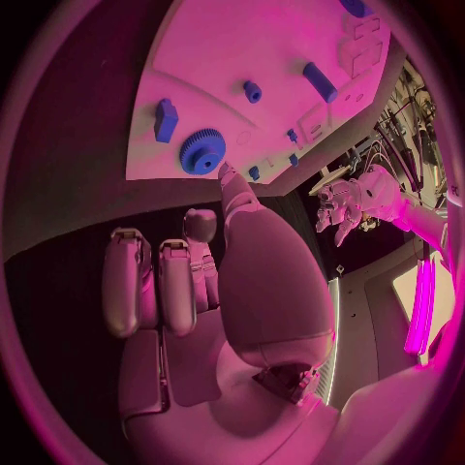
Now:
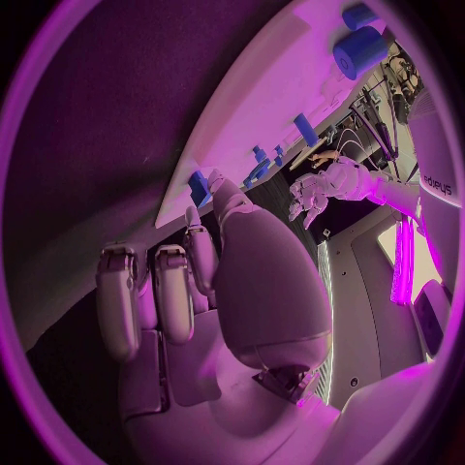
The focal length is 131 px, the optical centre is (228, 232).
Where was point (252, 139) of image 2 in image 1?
[240, 67]
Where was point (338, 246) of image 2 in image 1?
[351, 285]
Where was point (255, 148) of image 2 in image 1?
[248, 87]
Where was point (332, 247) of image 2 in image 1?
[344, 285]
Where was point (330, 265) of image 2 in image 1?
[340, 304]
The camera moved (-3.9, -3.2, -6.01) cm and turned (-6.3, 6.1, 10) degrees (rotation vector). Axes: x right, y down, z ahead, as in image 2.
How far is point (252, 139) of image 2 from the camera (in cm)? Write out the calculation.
In image 1: (240, 67)
Lens distortion: too large to triangulate
Depth ≈ 11.5 cm
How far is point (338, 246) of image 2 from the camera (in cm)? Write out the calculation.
In image 1: (351, 285)
Lens distortion: too large to triangulate
Depth ≈ 208.7 cm
